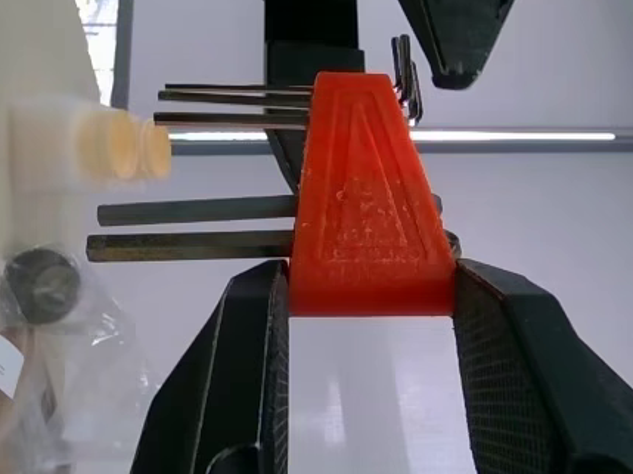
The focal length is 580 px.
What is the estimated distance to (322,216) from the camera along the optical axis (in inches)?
4.11

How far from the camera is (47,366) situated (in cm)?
40.9

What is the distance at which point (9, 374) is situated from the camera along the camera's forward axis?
37.8cm

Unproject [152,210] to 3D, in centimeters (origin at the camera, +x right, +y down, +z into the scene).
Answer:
(-3.3, -0.5, 11.7)

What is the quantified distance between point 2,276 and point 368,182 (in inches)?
14.79

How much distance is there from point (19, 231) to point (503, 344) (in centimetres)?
50.8

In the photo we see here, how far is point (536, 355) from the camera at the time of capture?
7.0cm

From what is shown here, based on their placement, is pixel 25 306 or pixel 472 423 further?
pixel 25 306

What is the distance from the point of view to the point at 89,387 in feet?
1.44

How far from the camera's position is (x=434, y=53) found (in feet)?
0.34

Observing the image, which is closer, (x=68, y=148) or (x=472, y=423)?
(x=472, y=423)

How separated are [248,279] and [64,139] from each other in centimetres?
42.7

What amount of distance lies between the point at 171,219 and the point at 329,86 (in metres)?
0.04

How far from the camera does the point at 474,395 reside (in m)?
0.09

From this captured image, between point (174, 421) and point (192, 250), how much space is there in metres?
0.05

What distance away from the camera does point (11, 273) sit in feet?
1.31

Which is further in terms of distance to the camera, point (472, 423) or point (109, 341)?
point (109, 341)

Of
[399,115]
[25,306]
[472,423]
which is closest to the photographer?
[472,423]

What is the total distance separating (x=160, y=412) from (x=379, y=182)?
62 mm

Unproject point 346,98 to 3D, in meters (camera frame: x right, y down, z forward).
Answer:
(0.006, -0.029, 0.125)

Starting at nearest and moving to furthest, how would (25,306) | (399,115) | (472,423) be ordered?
(472,423) < (399,115) < (25,306)

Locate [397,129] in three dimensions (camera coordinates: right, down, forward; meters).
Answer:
(0.016, -0.022, 0.120)

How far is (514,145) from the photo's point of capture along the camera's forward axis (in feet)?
2.93
